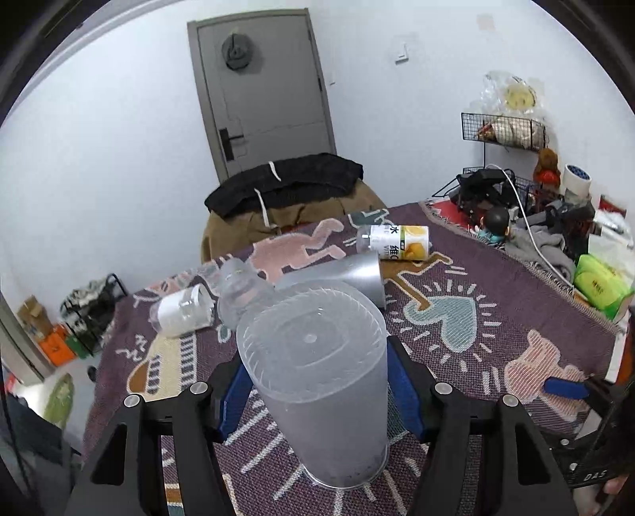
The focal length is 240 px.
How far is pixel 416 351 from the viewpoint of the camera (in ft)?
0.891

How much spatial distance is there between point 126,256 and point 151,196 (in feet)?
1.591

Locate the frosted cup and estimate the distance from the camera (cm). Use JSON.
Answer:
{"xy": [321, 381], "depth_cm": 8.8}

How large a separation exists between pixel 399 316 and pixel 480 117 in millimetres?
708

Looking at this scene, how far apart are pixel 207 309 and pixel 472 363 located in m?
0.387

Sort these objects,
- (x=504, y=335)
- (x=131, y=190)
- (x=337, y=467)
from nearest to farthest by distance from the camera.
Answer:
(x=337, y=467)
(x=504, y=335)
(x=131, y=190)

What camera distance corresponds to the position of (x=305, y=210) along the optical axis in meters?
0.714

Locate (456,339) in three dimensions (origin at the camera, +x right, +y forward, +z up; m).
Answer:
(0.175, 0.270, -0.081)

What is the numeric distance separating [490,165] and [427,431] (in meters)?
0.950

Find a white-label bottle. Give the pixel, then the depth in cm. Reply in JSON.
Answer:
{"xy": [182, 312], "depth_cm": 33.1}

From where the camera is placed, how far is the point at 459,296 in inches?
12.99

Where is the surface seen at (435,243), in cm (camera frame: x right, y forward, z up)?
(23.8, 46.1, 6.6)

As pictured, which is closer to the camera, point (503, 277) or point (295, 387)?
point (295, 387)

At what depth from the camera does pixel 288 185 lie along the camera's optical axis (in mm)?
694

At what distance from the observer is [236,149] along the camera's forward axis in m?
1.417

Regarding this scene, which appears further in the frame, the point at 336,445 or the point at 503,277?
the point at 503,277

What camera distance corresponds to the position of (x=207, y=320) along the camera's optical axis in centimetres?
35.8

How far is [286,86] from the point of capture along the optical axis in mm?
1317

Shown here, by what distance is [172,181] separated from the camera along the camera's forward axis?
132.2 cm
